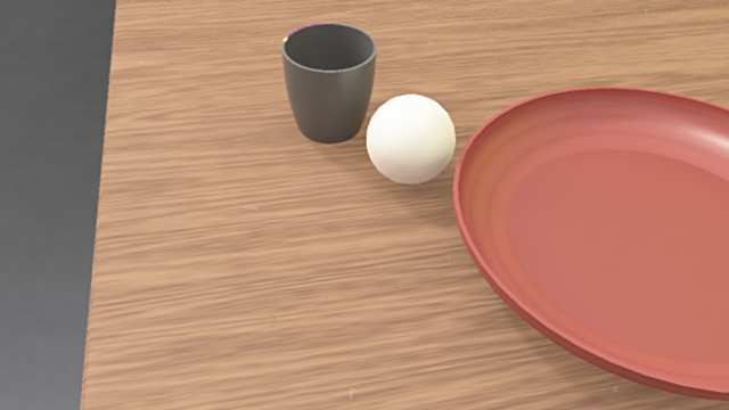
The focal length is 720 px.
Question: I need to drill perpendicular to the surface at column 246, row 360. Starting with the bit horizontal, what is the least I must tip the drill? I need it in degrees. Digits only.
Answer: 90

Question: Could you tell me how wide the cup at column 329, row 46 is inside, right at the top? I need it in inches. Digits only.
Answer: 1.8

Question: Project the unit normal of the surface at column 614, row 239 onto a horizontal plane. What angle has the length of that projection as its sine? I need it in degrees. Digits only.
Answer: 0

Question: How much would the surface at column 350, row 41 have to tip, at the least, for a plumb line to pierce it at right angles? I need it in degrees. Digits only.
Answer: 89

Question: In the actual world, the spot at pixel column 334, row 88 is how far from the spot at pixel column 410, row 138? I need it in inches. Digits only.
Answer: 1.9

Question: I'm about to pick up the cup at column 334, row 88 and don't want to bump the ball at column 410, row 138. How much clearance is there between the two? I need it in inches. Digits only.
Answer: 0.5

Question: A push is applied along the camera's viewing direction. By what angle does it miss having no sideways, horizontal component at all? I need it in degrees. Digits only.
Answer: 47

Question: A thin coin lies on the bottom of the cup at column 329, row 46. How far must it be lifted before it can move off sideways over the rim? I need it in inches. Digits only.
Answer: 1.7

